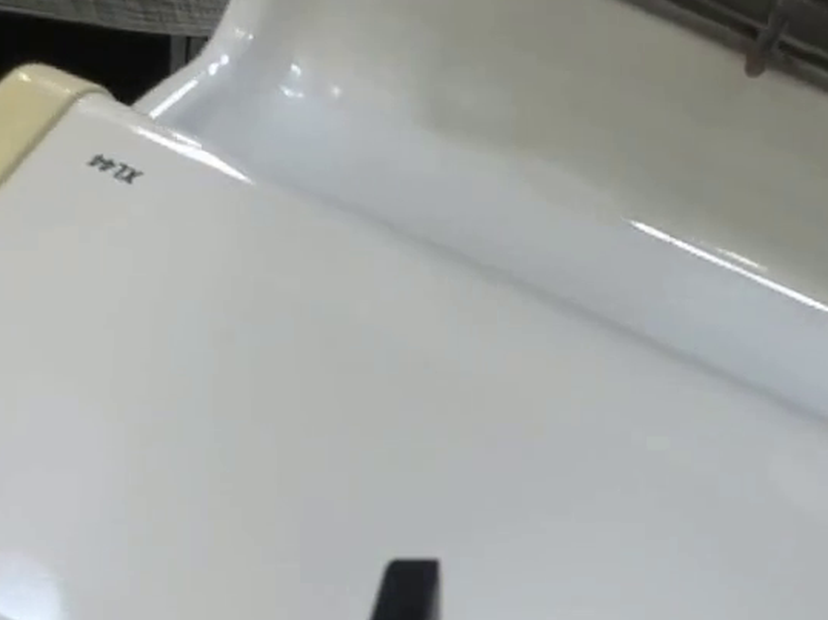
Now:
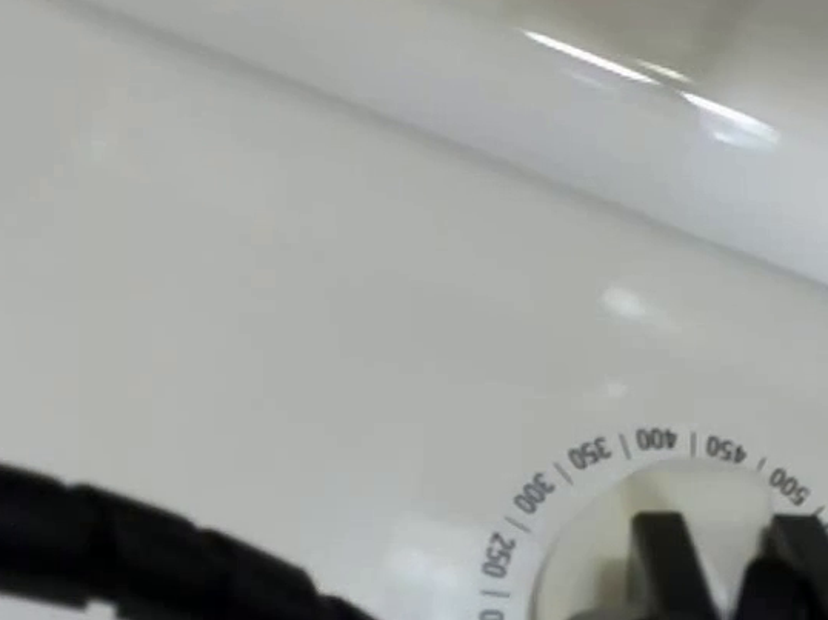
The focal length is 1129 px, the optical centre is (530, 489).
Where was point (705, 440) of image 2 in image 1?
out of view
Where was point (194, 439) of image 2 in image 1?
[628, 606]
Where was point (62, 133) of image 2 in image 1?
[528, 383]
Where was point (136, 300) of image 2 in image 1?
[583, 505]
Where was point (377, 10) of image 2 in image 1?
[663, 262]
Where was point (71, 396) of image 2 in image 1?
[547, 570]
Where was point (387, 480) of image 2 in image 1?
out of view
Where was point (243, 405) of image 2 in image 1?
[658, 584]
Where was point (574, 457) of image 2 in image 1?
out of view
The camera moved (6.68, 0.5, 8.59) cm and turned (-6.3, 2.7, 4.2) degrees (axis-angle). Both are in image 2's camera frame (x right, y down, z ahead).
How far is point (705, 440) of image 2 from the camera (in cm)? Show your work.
Match in image 1: out of view, so can't triangulate
Depth by eye ≈ 20.4 cm
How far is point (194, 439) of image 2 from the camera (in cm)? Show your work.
Match in image 1: (628, 606)
Lens distortion: small
With the camera's turn undone = (628, 606) rotated by (6.3, -2.7, -4.2) degrees = (578, 476)
Disparity in x = 578 − 194 = 384 px
Pixels from centre = 578 − 530 = 48 px
Depth = (focal length × move right − pixels from centre × move ahead) ÷ disparity = (1129 × 6.68 − 48 × 8.59) ÷ 384 = (7541.72 − 412.32) ÷ 384 = 7129.4 ÷ 384 = 18.6 cm
